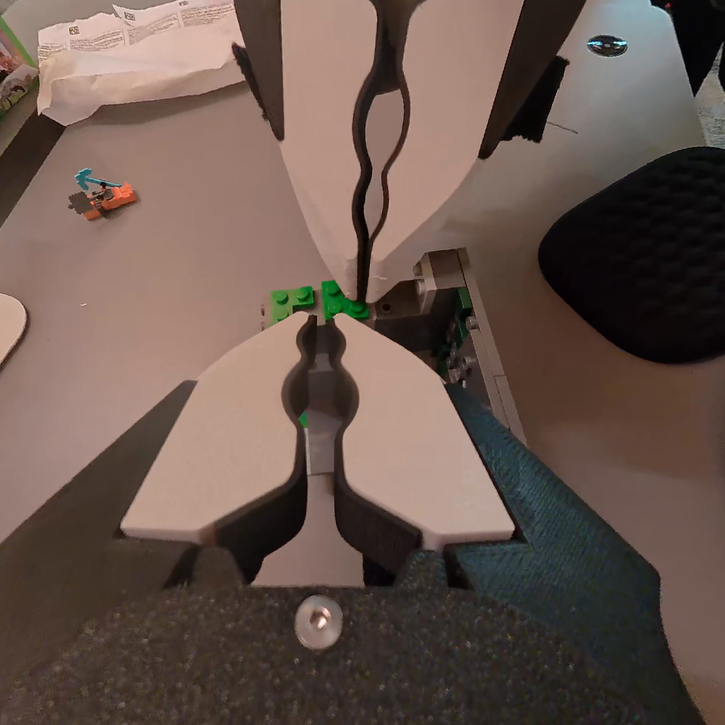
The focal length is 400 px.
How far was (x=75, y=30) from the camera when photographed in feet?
1.33

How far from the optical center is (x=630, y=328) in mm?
262

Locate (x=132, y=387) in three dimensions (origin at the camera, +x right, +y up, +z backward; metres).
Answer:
(-0.154, -0.016, -0.253)

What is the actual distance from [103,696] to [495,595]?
4.9 centimetres

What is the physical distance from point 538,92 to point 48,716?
0.553 feet

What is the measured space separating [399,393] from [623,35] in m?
0.52

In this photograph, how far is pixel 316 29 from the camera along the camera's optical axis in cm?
10.3

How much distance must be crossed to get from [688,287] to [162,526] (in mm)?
319

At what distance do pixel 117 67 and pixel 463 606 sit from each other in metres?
0.48

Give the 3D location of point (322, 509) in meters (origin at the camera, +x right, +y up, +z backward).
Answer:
(-0.025, -0.082, -0.228)

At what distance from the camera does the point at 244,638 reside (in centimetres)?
4.8

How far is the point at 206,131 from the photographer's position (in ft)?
1.16

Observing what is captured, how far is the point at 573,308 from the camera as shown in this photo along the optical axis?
0.28 meters

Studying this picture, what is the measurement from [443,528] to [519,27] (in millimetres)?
117

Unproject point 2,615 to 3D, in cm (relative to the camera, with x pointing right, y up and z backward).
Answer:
(-4.7, -3.3, -4.9)

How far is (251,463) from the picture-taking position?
7.3cm

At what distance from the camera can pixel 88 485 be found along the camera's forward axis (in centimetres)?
6.6

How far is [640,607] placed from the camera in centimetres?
6.0
